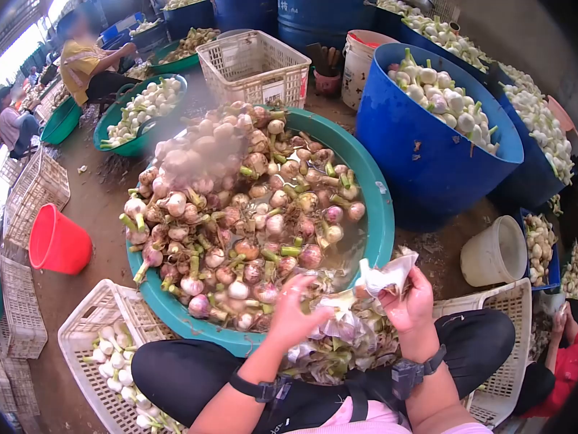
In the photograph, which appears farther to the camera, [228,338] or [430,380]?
[228,338]

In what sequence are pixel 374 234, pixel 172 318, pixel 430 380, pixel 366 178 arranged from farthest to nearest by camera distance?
pixel 366 178
pixel 374 234
pixel 172 318
pixel 430 380

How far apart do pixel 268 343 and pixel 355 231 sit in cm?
47.8

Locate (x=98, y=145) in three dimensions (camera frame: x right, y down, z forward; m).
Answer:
(-0.878, -0.340, 0.705)

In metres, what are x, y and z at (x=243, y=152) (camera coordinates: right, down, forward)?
(-0.123, -0.175, 0.580)

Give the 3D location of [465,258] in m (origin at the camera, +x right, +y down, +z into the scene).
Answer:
(0.744, 0.168, 0.699)

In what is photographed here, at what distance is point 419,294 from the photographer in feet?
0.898

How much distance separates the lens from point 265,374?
268 mm

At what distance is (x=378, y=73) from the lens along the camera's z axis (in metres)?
0.448

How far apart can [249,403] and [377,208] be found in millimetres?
547

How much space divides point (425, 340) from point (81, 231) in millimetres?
1135

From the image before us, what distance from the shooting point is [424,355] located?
0.786 ft

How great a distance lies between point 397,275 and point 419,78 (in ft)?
2.373

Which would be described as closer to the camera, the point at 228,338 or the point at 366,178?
the point at 228,338

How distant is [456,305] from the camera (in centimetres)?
48.6

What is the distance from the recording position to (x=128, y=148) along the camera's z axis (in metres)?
0.752

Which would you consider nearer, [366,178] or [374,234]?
[374,234]

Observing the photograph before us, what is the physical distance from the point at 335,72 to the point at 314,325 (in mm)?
1162

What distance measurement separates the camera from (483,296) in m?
0.376

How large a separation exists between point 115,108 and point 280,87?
0.938 meters

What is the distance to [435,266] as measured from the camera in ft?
2.326

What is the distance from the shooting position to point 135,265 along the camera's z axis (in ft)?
1.568

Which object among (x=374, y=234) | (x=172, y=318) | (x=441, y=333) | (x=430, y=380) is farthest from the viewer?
(x=374, y=234)
